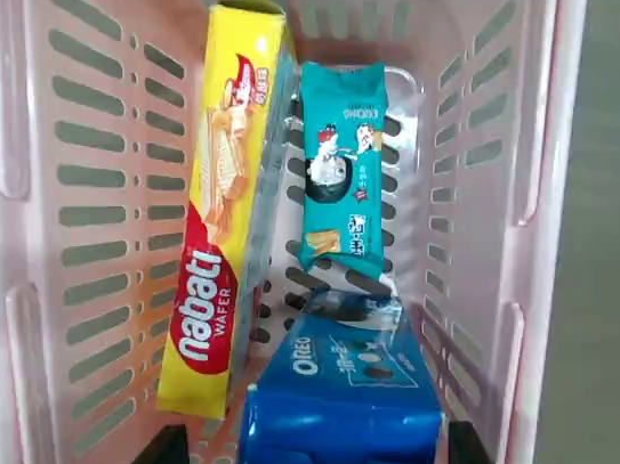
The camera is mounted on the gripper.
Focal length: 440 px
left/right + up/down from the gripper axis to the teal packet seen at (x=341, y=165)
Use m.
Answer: 0.006 to the right; 0.103 up
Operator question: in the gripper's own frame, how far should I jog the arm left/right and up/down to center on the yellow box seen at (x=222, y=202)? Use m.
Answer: 0.049 to the left; 0.080 up
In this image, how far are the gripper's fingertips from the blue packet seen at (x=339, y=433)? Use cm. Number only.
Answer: 2.3
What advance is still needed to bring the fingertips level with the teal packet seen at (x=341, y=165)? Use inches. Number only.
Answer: 4.5
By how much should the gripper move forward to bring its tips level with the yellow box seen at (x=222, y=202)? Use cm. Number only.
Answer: 5.6
